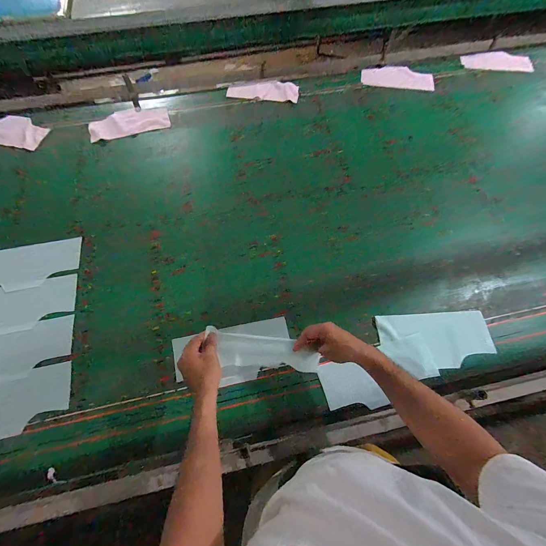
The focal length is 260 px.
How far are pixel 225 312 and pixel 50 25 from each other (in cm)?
159.9

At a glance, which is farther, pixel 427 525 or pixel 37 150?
pixel 37 150

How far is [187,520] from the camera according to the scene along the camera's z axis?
0.367 metres

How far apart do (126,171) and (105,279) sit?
40.5 centimetres

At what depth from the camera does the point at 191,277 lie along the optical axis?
743mm

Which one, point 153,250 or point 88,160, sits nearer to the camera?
point 153,250

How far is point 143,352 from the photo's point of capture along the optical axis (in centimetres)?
66.2

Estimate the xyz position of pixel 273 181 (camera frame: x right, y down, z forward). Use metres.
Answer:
(0.001, -0.289, 0.834)

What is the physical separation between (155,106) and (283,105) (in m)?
0.491

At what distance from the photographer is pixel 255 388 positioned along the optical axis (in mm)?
627

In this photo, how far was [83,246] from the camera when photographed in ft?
2.526

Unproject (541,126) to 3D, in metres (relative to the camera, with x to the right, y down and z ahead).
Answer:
(1.076, -0.588, 1.059)

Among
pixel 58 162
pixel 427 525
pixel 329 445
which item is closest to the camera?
pixel 427 525

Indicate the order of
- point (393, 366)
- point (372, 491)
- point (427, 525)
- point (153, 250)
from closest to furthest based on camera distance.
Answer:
point (427, 525) < point (372, 491) < point (393, 366) < point (153, 250)

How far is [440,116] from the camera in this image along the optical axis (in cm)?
116.7

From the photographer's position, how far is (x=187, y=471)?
0.405m

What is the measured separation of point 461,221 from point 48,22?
1.979m

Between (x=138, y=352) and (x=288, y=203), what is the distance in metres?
0.591

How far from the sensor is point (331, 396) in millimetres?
625

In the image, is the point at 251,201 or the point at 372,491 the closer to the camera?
the point at 372,491

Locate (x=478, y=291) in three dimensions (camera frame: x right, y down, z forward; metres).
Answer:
(0.550, 0.051, 0.704)

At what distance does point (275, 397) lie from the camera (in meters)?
0.627

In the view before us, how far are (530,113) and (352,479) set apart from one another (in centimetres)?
149.3
